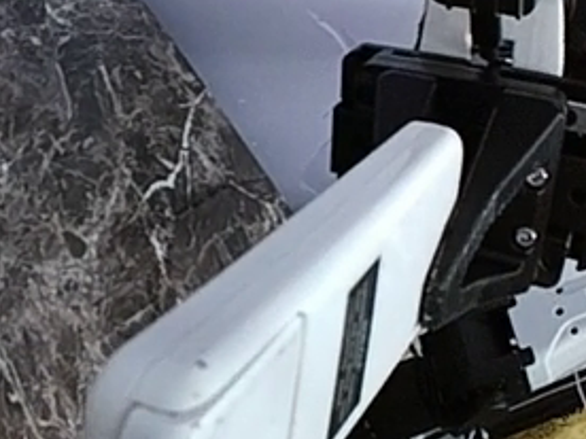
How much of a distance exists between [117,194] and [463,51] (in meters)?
0.25

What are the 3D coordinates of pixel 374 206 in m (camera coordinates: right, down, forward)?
(0.015, -0.002, 0.136)

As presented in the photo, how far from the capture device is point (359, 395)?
15.0cm

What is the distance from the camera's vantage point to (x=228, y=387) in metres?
0.09

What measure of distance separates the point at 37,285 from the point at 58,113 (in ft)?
0.41

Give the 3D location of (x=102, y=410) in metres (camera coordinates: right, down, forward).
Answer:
(-0.022, 0.023, 0.083)

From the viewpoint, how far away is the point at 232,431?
91 mm

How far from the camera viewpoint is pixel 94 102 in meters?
0.45

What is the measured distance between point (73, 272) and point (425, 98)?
0.22 m

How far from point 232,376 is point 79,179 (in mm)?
333

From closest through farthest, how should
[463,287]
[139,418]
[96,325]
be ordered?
1. [139,418]
2. [463,287]
3. [96,325]

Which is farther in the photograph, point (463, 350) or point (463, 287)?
point (463, 350)

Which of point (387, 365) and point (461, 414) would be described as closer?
point (387, 365)

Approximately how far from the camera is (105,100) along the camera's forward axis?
464 millimetres

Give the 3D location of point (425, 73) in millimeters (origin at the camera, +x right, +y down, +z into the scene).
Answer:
(42, -45, 224)

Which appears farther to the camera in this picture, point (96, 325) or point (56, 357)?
point (96, 325)

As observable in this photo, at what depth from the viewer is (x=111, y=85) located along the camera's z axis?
480 mm

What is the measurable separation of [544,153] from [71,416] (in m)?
0.23

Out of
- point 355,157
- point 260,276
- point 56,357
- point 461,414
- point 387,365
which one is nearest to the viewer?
point 260,276

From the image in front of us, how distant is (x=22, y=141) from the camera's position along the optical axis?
0.37 m

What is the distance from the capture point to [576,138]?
0.23 meters

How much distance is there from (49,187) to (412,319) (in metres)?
0.26

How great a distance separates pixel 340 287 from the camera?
11.9 cm
